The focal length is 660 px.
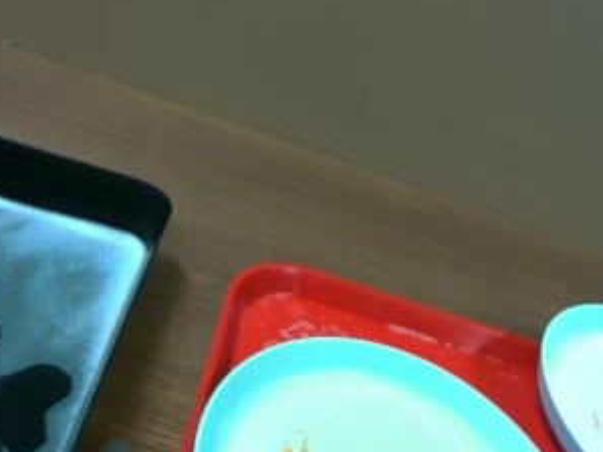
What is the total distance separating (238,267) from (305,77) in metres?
0.234

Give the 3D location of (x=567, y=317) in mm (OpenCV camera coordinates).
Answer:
(176, 61, 426)

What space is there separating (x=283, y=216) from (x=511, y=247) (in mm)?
224

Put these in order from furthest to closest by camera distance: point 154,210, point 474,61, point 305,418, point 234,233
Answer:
point 474,61
point 234,233
point 154,210
point 305,418

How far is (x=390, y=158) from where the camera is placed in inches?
24.53

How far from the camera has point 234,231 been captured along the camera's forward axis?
0.459 meters

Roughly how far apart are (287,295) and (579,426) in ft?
0.626

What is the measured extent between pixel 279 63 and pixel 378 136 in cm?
11.3

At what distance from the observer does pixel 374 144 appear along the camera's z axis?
24.24 inches

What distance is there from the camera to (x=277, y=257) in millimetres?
447

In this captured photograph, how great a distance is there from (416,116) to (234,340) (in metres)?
0.322

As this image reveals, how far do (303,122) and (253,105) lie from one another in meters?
0.049

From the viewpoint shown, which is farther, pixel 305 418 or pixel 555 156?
pixel 555 156

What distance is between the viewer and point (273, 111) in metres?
0.608

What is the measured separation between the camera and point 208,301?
385 mm

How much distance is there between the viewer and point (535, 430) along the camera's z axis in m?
0.380

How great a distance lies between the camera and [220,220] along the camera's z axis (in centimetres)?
46.3

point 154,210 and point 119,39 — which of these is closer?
point 154,210

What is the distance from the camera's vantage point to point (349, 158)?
0.625 metres

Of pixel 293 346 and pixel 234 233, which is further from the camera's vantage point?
pixel 234 233

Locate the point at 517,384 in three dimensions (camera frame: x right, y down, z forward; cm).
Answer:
(13.7, 10.1, 41.1)

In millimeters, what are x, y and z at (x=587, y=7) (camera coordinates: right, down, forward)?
(241, -184, 541)

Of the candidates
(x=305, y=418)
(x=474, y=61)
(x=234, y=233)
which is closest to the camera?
(x=305, y=418)
